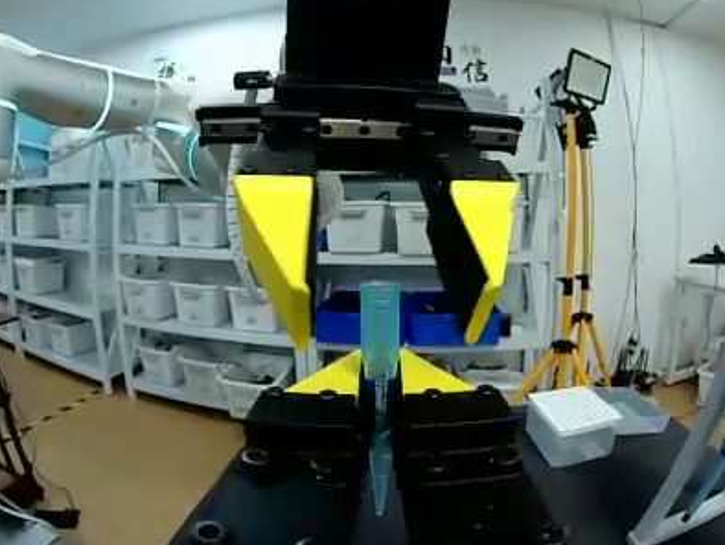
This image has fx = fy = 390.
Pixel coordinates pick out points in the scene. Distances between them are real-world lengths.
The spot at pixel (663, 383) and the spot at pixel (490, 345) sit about 151cm from each other.
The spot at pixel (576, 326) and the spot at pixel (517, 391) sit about 52cm from each other.
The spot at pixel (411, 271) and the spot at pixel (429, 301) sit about 25cm from each other.
